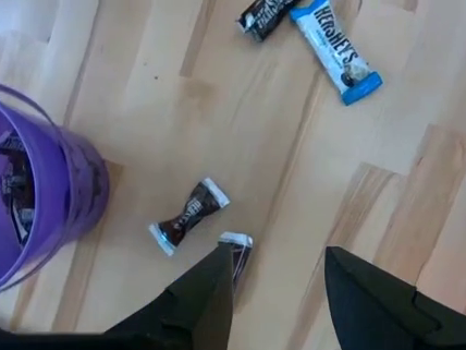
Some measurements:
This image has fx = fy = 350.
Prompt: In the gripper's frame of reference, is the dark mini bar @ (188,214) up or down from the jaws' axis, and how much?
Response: down: 2.4 inches

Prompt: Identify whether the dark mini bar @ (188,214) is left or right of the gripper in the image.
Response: left

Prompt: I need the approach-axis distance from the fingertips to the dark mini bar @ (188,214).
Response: 7.3 inches

